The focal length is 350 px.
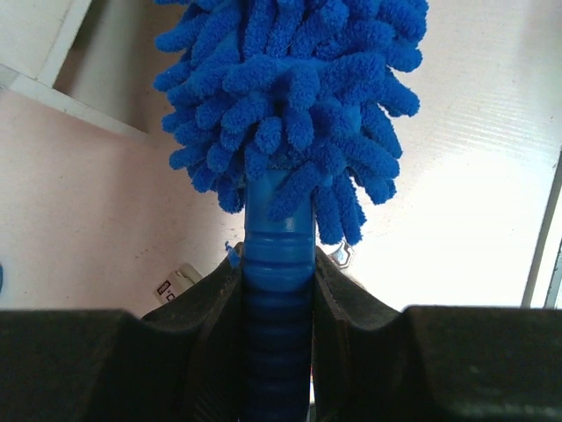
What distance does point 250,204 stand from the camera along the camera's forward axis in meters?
0.117

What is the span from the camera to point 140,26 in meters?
0.319

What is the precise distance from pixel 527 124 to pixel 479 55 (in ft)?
0.224

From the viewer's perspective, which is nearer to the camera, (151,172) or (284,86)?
(284,86)

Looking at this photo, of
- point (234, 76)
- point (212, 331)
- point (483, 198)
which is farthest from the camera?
point (483, 198)

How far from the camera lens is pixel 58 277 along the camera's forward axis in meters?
0.323

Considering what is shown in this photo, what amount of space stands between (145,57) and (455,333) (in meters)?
0.354

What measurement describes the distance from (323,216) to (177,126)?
0.059 m

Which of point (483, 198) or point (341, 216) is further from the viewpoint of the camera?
point (483, 198)

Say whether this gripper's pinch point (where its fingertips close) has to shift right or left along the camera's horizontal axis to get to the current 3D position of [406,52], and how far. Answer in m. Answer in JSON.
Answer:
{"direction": "right", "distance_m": 0.040}

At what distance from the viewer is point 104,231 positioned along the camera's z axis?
319 mm

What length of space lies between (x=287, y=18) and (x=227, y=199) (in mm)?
61

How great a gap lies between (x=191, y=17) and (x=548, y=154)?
0.958ft

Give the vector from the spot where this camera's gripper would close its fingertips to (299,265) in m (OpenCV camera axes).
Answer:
(0.008, 0.000, -0.034)

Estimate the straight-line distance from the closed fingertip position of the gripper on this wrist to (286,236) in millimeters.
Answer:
36

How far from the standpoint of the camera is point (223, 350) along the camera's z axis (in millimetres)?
80

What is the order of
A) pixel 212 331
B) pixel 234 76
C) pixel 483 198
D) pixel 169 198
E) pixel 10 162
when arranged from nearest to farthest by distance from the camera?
pixel 212 331 < pixel 234 76 < pixel 483 198 < pixel 169 198 < pixel 10 162

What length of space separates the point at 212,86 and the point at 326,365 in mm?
83

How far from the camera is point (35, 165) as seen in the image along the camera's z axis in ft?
1.079

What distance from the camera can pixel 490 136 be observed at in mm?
279

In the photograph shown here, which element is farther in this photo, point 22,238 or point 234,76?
point 22,238

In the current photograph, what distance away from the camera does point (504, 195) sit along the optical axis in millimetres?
277

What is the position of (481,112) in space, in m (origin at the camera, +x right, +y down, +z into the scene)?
(0.164, -0.081, 0.281)

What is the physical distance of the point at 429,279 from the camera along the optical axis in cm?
28.2

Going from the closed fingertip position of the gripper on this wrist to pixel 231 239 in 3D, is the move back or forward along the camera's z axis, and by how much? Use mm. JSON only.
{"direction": "forward", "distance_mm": 154}

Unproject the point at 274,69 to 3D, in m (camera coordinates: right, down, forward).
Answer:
(-0.002, -0.040, 0.098)

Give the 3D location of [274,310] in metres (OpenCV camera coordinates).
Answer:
(-0.002, 0.033, 0.113)
